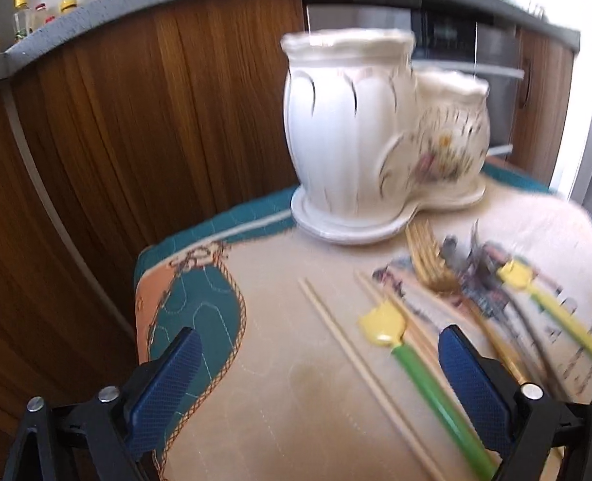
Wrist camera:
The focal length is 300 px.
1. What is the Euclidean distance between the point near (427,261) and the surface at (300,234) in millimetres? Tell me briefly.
Around 102mm, point to point.
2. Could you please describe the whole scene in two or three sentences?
A table or counter covered with a patterned cloth holds a white ceramic container with a floral design, along with several utensils and thin sticks. Dark wooden cabinets stand behind it. Two dark gripper fingers with blue pads reach in from the bottom of the view.
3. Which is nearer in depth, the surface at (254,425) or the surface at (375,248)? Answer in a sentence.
That's the surface at (254,425).
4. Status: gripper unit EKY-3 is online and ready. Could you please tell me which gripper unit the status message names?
The status message names gripper unit EKY-3.
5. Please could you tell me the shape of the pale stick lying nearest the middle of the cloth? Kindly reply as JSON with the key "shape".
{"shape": "long, thin and straight"}
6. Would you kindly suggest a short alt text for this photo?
Gripper above utensils on a patterned cloth
